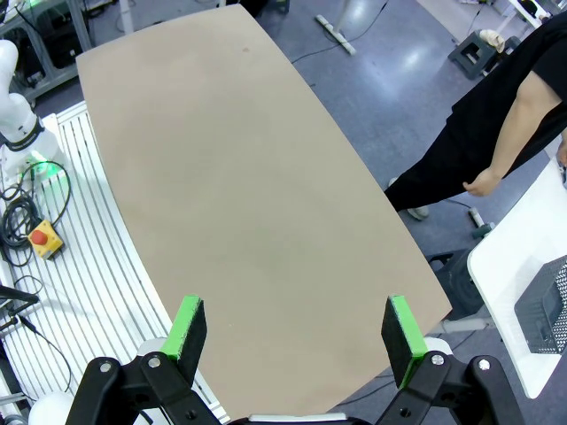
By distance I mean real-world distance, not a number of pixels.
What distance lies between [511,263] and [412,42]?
253.1 centimetres

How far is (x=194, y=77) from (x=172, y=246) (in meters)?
0.479

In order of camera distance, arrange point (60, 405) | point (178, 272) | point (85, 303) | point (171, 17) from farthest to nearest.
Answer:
point (171, 17)
point (85, 303)
point (178, 272)
point (60, 405)

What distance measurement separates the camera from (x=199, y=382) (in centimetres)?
69.3

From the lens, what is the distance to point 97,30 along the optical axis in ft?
6.106

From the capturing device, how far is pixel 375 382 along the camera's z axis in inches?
59.72

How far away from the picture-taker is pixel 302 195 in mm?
757

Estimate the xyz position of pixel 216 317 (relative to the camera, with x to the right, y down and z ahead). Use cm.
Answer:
(-14.1, 20.2, 62.9)

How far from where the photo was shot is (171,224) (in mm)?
673

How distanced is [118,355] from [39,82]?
193.4 centimetres

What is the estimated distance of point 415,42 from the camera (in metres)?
2.557

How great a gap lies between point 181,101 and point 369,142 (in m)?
1.468

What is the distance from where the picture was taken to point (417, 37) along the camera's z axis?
2.599 metres

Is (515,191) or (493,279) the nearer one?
(493,279)

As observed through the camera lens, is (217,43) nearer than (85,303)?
No

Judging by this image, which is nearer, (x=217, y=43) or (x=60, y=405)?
(x=60, y=405)

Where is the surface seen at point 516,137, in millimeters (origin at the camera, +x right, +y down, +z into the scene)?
(630, -221, 693)

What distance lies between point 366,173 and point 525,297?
2.094ft

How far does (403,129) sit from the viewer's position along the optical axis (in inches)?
82.48

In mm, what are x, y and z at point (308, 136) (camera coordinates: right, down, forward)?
(61, -214, 816)

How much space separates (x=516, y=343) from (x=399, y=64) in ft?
7.661

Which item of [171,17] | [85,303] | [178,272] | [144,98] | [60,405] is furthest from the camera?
[171,17]

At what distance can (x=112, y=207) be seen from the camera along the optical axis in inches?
31.21
